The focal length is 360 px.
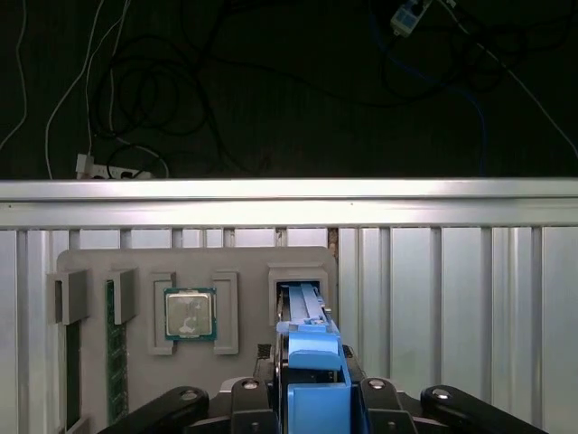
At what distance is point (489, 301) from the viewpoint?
0.910ft

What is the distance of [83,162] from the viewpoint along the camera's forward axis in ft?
3.46

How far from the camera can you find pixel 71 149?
3.635 feet

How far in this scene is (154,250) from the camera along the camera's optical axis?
0.877 ft

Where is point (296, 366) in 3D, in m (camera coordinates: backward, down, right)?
(-0.119, 0.048, 0.003)

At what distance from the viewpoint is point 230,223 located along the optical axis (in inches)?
10.82

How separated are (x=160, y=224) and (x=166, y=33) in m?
1.06

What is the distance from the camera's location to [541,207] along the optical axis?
27.7 centimetres

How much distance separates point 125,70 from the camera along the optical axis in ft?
3.63

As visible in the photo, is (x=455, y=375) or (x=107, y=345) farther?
(x=455, y=375)

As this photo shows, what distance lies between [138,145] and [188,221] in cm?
94.9

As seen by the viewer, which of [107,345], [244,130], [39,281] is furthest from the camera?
[244,130]

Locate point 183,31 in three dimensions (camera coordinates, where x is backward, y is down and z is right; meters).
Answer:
(-1.104, -0.593, -0.328)

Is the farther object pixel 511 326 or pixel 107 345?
pixel 511 326

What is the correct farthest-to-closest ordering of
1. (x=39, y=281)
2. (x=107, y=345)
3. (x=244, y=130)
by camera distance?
(x=244, y=130)
(x=39, y=281)
(x=107, y=345)

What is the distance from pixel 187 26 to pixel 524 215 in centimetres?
113.9

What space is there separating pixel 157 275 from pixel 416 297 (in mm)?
196

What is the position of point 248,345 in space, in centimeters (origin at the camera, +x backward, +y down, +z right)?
(-26.6, 9.2, -3.0)

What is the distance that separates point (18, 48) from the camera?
1112 millimetres

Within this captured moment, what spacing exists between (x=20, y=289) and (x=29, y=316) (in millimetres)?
22

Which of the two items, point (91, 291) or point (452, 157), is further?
point (452, 157)

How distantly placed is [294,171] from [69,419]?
3.024 ft

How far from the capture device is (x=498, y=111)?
1.12 m
